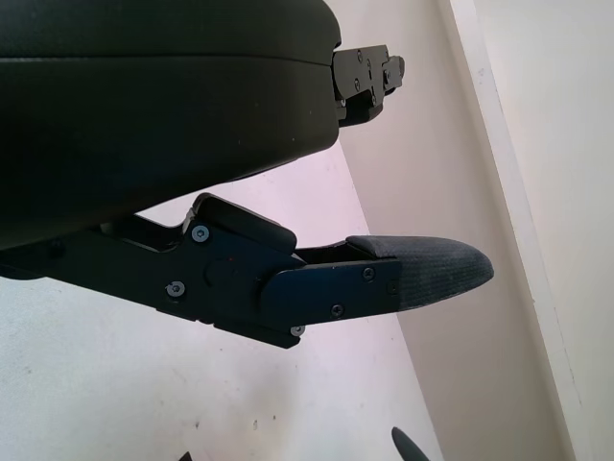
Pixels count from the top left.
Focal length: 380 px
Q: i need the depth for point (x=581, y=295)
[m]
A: 0.501 m.
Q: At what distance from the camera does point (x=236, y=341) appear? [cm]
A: 24.3 cm.
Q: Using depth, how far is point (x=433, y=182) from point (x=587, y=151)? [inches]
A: 7.6 in.
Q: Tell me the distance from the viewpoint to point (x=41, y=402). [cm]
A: 14.1 cm.
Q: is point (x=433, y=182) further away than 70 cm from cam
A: No.
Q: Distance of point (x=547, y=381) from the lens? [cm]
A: 45.6 cm.
